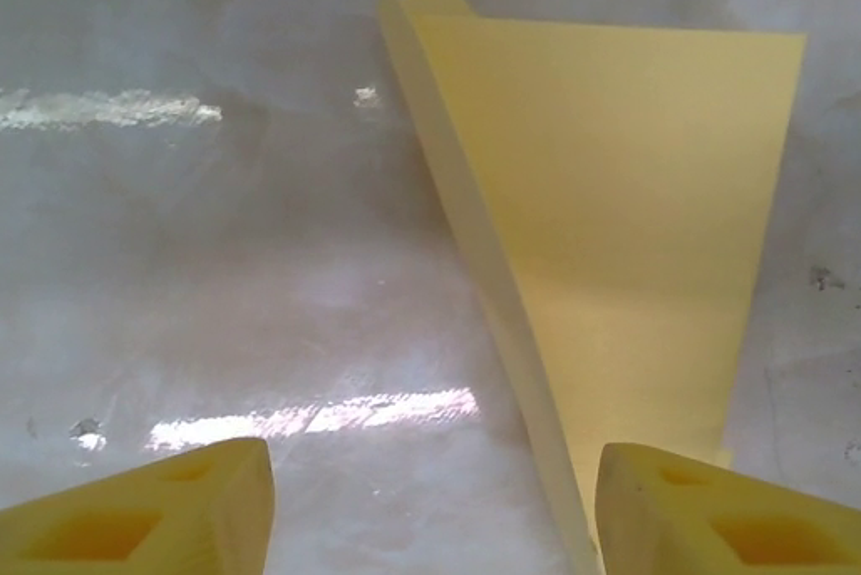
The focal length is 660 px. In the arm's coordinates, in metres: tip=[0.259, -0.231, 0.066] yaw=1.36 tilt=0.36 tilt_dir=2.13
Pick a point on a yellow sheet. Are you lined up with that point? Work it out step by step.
Yellow sheet: pixel (603, 158)
Going straight down, the gripper lands at: (370, 337)
Error right in the image ≈ 0.051 m
Error up in the image ≈ 0.040 m
Image right, in the arm's axes = (cos(yaw), sin(yaw)) = (cos(1.36), sin(1.36)) = (0.209, 0.978)
Image up, in the arm's axes = (-sin(yaw), cos(yaw)) = (-0.978, 0.209)
Move = error right × image right + error up × image up = 0.051 × (0.209, 0.978) + 0.040 × (-0.978, 0.209) = (-0.028, 0.058) m
Goal = tip + move = (0.259, -0.231) + (-0.028, 0.058) = (0.231, -0.173) m
Length of the move = √((-0.028)² + 0.058²) = 0.064 m
Lined up (within 0.02 m)? 0.064 ≥ 0.02, so no
